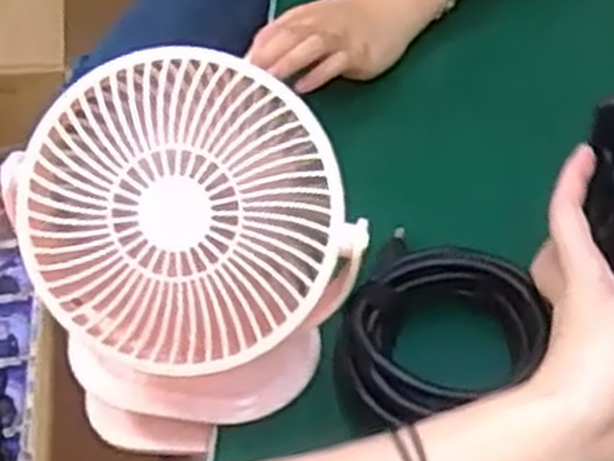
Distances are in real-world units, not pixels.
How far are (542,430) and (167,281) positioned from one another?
0.183m

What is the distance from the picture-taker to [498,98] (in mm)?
742

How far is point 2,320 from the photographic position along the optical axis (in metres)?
1.266

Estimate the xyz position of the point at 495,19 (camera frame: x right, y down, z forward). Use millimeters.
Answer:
(154, -172, 778)

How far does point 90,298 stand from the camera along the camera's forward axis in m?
0.486

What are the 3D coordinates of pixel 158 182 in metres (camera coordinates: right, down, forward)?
(-0.067, -0.023, 0.468)

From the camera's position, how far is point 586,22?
2.550 feet

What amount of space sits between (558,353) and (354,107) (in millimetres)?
305

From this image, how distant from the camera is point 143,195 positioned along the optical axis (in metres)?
0.469

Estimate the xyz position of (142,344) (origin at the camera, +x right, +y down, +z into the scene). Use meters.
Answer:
(-0.076, 0.052, 0.491)

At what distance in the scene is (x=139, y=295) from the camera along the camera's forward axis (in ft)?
1.583

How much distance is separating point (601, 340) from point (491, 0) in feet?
1.422

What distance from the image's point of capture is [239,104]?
461mm

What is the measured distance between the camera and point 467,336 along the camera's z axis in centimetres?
55.5

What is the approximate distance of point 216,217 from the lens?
1.533 feet
